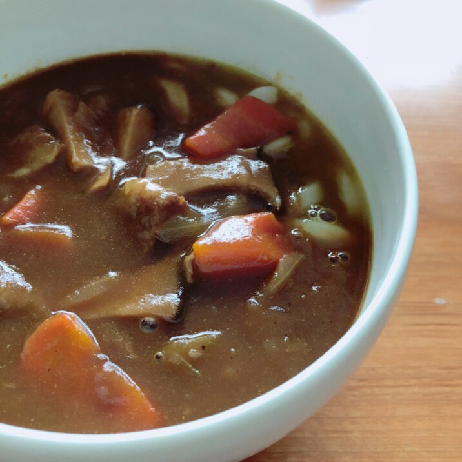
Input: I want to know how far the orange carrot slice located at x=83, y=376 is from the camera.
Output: 24.1 cm.
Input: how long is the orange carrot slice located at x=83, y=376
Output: 3.9 cm.
